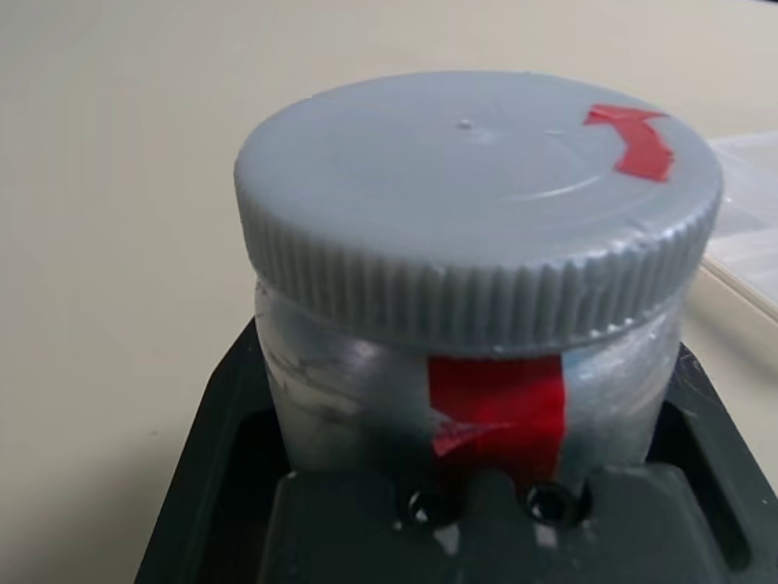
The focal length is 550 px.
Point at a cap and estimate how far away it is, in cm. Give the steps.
Pixel: (477, 210)
Endpoints: (240, 213), (715, 213)
Size in the image = 715 - 240 = 475 px
True size ≈ 5.5 cm
Depth = focal length · true size / size in the image = 550 · 5.5 / 475 = 6.4 cm
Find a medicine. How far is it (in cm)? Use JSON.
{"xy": [475, 245], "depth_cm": 5.5}
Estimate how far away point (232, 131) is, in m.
0.335
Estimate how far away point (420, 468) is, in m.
0.066
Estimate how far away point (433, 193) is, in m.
0.062
